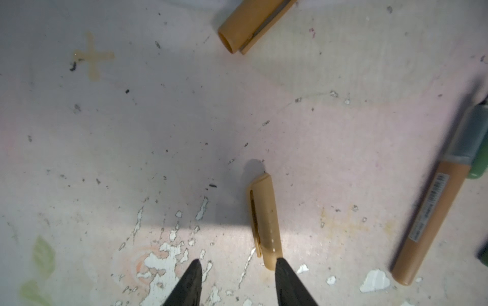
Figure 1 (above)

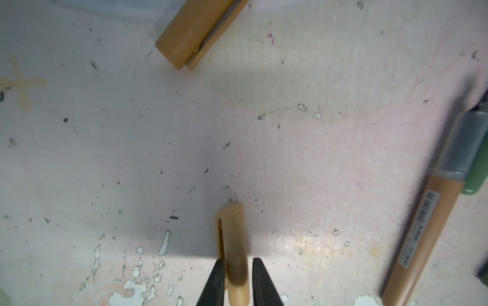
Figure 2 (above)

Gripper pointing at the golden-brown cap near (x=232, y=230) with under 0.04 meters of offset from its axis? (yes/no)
yes

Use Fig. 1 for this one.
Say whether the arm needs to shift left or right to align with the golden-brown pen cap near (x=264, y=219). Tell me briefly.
Relative to the gripper, the golden-brown pen cap near (x=264, y=219) is on the right.

